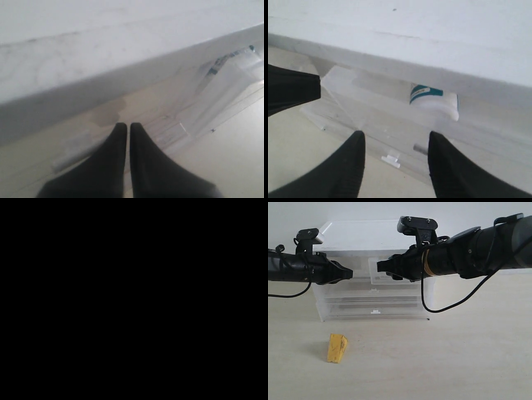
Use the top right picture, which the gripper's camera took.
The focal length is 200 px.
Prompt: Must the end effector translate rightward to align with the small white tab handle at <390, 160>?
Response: no

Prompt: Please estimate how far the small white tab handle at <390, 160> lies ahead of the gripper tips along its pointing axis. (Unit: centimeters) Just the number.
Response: 14.8

